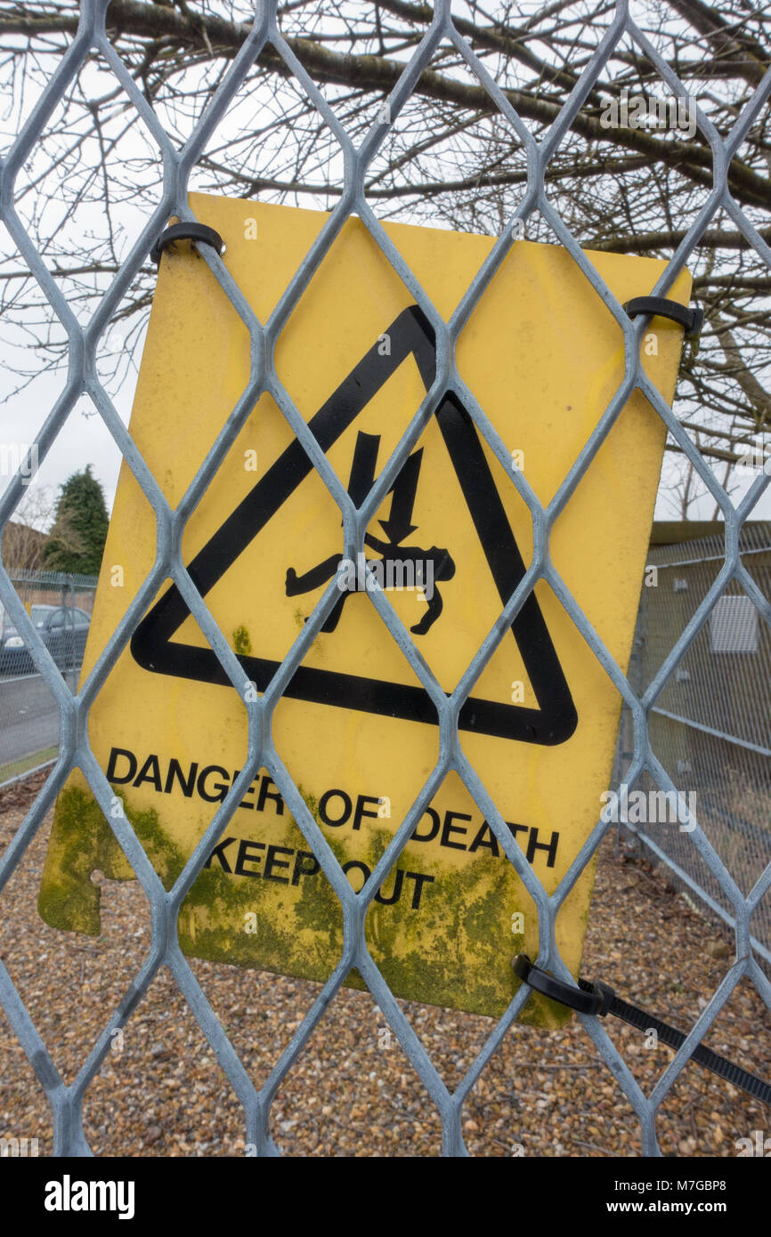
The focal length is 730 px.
### Quick check: width of the yellow warning sign at pixel (x=355, y=652)?
Options: 0.10 meters | 0.21 meters
0.21 meters

### How long do you think the yellow warning sign at pixel (x=355, y=652) is?
Options: 0.17 meters | 0.30 meters | 0.10 meters
0.30 meters

### Quick one: depth of the yellow warning sign at pixel (x=355, y=652)?
Options: 0.29 meters | 0.14 meters | 0.07 meters | 0.03 meters
0.29 meters

